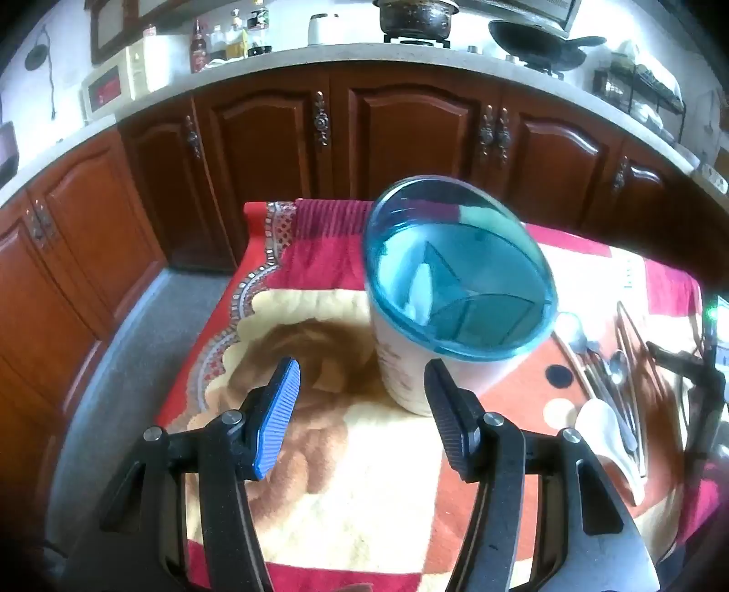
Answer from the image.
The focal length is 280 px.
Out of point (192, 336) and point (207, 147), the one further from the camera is point (192, 336).
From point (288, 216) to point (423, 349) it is 11.0 inches.
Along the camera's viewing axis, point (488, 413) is 3.1 inches out.
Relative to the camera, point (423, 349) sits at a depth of 4.9 inches.
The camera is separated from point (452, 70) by 17.3 inches.
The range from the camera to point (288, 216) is 13.5 inches.
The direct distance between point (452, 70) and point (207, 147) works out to 26.9 inches.
